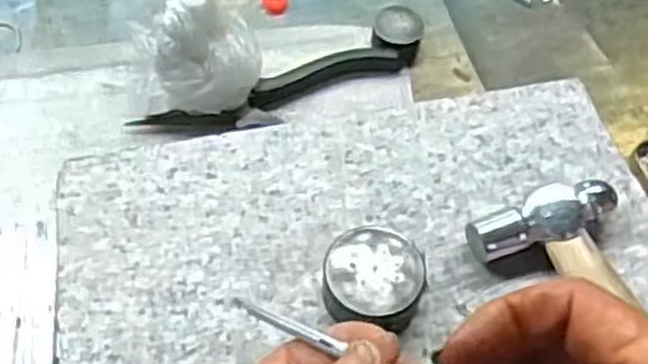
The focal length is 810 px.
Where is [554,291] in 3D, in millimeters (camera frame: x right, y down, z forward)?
(64, 30, 225)

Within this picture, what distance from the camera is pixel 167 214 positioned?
337mm

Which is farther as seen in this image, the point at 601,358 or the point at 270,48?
the point at 270,48

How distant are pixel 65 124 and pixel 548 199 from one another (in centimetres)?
27.3

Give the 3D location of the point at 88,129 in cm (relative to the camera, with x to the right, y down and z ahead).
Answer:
(-13.3, -3.0, 45.1)

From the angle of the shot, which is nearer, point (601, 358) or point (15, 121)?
point (601, 358)

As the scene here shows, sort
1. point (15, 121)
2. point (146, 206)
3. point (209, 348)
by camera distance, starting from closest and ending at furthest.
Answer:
1. point (209, 348)
2. point (146, 206)
3. point (15, 121)

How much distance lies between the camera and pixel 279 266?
32.5cm

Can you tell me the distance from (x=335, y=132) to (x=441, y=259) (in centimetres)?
7.6

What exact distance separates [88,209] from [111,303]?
45 millimetres

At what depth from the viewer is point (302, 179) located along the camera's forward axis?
0.347 m

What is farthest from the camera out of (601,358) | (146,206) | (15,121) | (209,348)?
(15,121)

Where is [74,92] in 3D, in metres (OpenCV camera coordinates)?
(-0.146, -0.052, 0.466)

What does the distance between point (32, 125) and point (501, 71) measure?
275 millimetres

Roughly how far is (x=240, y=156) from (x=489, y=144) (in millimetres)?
111

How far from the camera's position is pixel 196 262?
12.79 inches

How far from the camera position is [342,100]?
47.0cm

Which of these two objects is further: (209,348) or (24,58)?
(24,58)

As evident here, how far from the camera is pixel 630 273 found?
329 millimetres

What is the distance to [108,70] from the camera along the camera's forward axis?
475mm

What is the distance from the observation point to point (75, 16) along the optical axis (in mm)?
502

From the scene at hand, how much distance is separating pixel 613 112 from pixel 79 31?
324mm

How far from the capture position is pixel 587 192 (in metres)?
0.331
